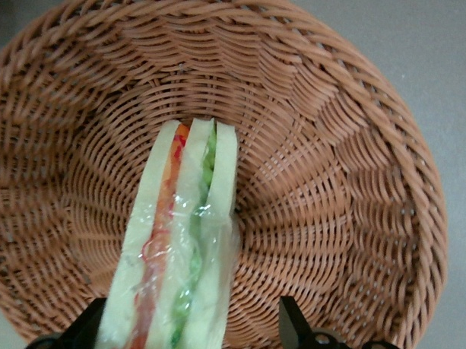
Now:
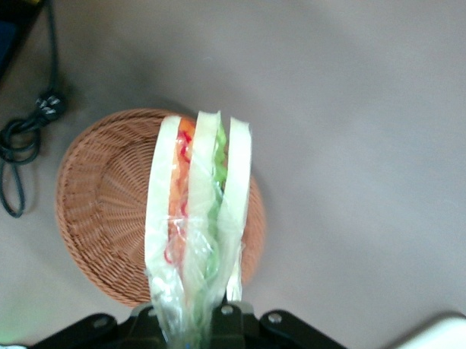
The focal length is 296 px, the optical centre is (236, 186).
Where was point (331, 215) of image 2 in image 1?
out of view
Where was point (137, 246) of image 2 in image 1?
hidden
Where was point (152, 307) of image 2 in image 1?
on the gripper
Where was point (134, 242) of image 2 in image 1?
hidden
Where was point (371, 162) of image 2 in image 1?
out of view
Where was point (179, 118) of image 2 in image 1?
moved
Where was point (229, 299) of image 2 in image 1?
moved
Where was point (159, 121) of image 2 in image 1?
[209, 13]
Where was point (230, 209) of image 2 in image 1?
moved
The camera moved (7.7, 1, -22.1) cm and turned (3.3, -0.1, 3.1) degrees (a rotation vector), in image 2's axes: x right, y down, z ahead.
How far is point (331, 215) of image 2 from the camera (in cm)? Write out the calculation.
Same point in image 1: out of view, so can't triangulate
Depth by eye ~ 40.6 cm
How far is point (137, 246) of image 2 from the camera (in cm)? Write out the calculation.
Same point in image 1: hidden, so can't triangulate
Depth by eye ~ 45.3 cm
